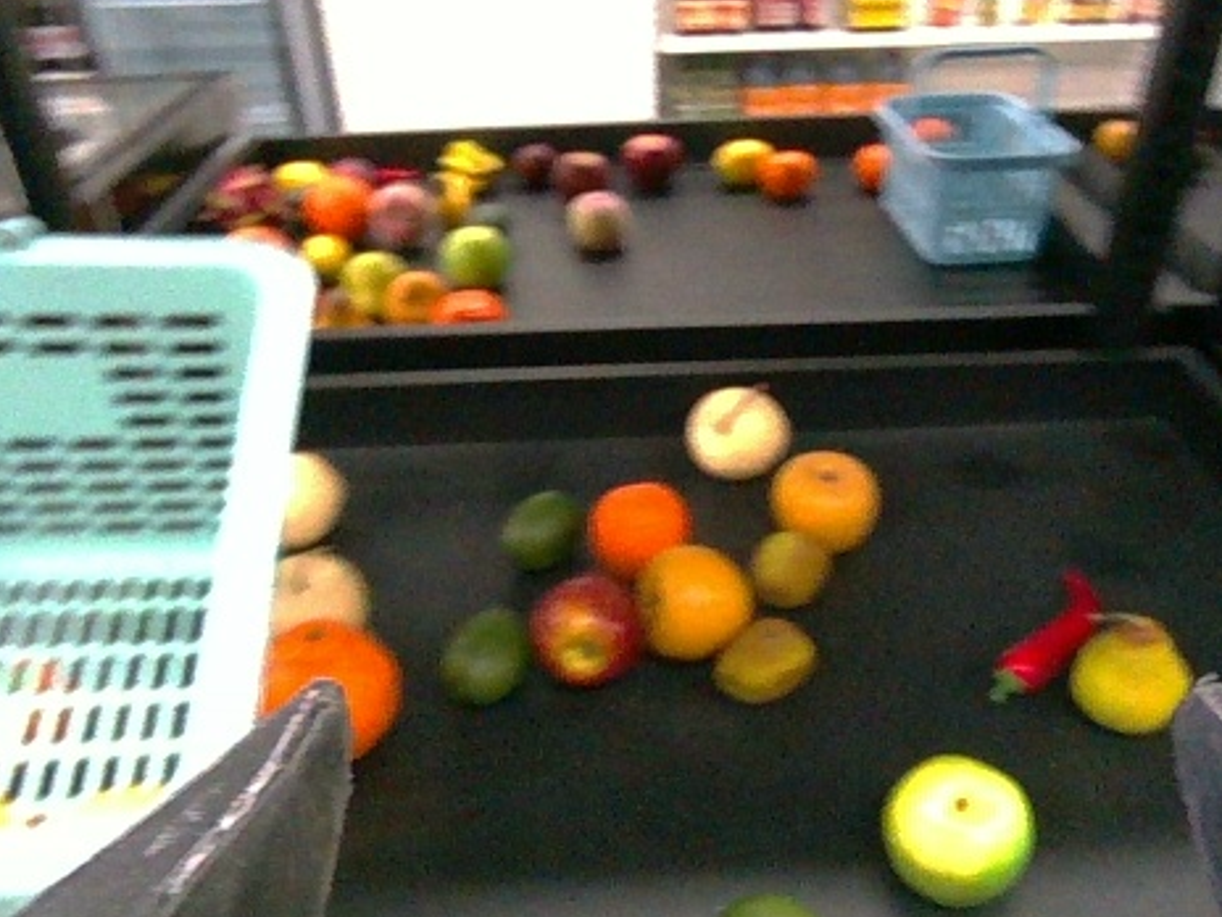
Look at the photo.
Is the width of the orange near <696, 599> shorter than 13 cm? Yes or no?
Yes

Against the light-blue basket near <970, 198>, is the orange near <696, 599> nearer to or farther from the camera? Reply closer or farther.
closer

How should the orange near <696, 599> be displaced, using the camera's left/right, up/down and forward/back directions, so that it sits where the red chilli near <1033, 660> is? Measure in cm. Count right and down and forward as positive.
24.3, 4.5, 0.4

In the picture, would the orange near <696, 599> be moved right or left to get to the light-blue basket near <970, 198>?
right

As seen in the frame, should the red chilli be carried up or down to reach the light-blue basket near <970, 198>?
up

